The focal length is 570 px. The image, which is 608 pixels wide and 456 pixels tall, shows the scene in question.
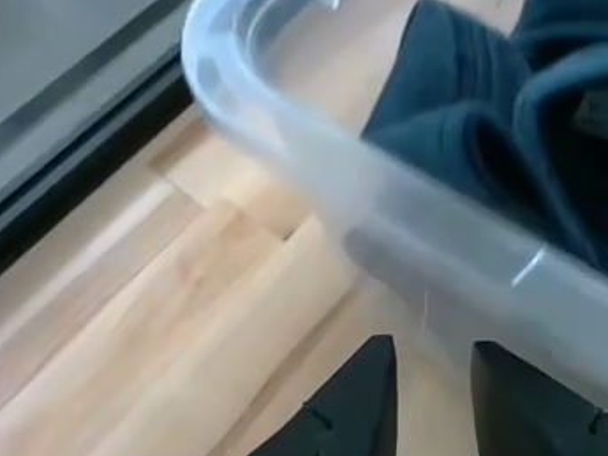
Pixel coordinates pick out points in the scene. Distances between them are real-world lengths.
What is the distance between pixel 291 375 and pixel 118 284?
0.309 feet

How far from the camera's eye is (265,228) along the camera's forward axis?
0.903 ft

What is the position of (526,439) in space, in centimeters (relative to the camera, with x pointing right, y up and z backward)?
(2.9, -2.8, -7.1)

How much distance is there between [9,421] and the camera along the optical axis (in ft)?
0.821

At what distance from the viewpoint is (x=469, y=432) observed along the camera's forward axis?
210 mm

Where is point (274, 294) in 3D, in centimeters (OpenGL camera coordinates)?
(-1.2, -3.0, -25.7)

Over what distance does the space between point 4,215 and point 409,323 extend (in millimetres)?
196

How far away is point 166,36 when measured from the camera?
32.9 cm

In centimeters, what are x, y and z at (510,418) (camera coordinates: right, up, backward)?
(2.9, -2.7, -7.6)

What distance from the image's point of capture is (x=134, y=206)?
0.968 feet

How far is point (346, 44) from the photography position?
1.066 ft

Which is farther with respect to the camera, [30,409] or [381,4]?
[381,4]

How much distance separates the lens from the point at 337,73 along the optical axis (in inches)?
12.42

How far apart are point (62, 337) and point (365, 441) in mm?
232

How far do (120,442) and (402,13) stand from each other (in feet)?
0.867

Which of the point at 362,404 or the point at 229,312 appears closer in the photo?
the point at 362,404

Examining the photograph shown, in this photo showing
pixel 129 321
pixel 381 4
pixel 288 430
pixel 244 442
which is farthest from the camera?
pixel 381 4

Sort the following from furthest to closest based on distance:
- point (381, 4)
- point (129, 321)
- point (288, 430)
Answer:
point (381, 4) → point (129, 321) → point (288, 430)

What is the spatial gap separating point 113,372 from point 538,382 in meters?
0.211

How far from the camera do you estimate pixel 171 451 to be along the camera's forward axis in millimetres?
230

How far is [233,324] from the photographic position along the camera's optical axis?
0.253m

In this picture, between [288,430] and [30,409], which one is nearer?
[288,430]

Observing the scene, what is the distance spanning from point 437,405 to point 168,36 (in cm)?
24.1
